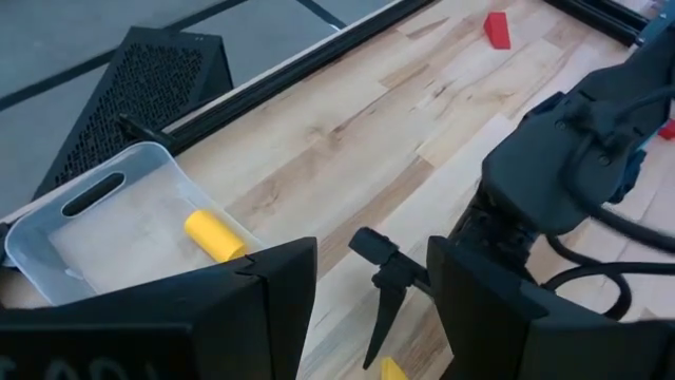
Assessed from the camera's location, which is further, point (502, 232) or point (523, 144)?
point (502, 232)

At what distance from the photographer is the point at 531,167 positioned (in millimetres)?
196

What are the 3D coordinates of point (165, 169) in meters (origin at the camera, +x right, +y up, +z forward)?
(-0.206, 0.028, 0.399)

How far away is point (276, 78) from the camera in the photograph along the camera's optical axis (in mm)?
473

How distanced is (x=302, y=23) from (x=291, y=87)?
5.400 feet

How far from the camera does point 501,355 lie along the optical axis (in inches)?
2.62

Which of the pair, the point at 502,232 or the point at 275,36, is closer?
the point at 502,232

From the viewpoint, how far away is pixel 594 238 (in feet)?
1.337

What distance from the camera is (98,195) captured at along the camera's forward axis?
0.369 meters

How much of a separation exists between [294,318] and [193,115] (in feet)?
1.352

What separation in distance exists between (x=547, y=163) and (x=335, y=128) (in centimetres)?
29.6

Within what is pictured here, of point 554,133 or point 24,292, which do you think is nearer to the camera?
point 554,133

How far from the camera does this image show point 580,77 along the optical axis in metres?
0.552

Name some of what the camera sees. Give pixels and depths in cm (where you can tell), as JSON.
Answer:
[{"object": "clear tray", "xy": [78, 238]}, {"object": "yellow cylinder", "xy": [214, 234], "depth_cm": 33.4}]

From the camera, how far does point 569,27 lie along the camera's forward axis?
61.9cm

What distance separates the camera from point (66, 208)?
0.335 meters

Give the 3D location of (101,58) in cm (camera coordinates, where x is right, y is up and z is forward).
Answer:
(-115.9, 65.2, 163.8)

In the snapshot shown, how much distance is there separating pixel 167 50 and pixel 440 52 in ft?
2.329
